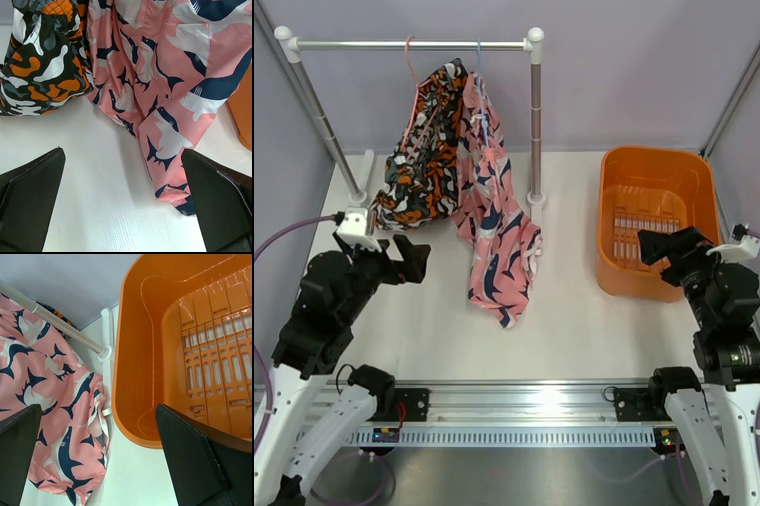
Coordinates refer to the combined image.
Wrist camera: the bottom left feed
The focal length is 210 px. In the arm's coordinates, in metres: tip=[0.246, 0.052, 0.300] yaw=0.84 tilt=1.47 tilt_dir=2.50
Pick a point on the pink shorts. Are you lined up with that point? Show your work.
Pink shorts: pixel (24, 385)
Spot straight below the gripper: (215, 464)
Error right in the image ≈ -0.305 m
Error up in the image ≈ 0.186 m
Image right, in the arm's axes = (cos(yaw), sin(yaw)) = (cos(0.84), sin(0.84)) = (0.667, 0.745)
Image up, in the arm's axes = (-sin(yaw), cos(yaw)) = (-0.745, 0.667)
Move = error right · image right + error up · image up = -0.305 · (0.667, 0.745) + 0.186 · (-0.745, 0.667) = (-0.342, -0.103) m
Target = tip + move = (0.246, 0.052) + (-0.342, -0.103) = (-0.096, -0.051) m
Distance to move = √((-0.342)² + (-0.103)²) = 0.357 m
Lined up (within 0.02 m)? 0.357 ≥ 0.02, so no
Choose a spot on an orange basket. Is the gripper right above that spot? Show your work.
Orange basket: pixel (140, 359)
Spot straight below the gripper: (215, 464)
Error right in the image ≈ -0.052 m
Error up in the image ≈ 0.181 m
Image right, in the arm's axes = (cos(yaw), sin(yaw)) = (cos(0.84), sin(0.84)) = (0.667, 0.745)
Image up, in the arm's axes = (-sin(yaw), cos(yaw)) = (-0.745, 0.667)
Move = error right · image right + error up · image up = -0.052 · (0.667, 0.745) + 0.181 · (-0.745, 0.667) = (-0.170, 0.082) m
Target = tip + move = (0.246, 0.052) + (-0.170, 0.082) = (0.076, 0.134) m
Distance to move = √((-0.170)² + 0.082²) = 0.189 m
Lined up (within 0.02 m)? 0.189 ≥ 0.02, so no
